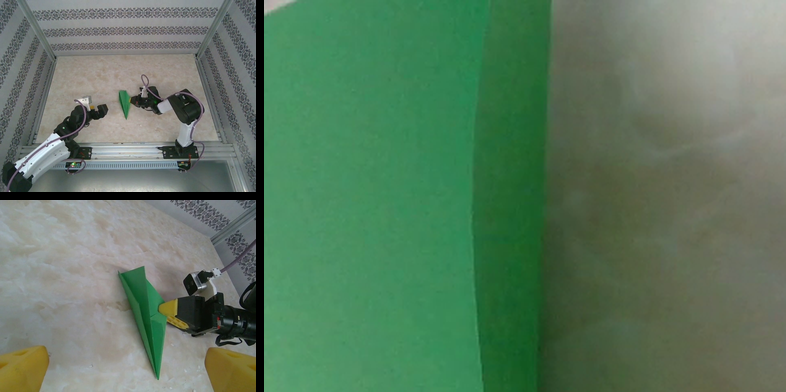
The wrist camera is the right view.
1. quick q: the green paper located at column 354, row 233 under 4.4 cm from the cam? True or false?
False.
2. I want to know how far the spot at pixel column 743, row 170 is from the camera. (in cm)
Maybe 9.0 cm.
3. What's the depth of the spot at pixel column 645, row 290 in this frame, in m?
Roughly 0.106 m from the viewpoint.
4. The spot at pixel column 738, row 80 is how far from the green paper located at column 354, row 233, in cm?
Approximately 6.5 cm.
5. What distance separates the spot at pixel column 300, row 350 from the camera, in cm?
Depth: 11.2 cm.
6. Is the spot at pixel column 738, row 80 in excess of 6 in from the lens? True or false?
False.
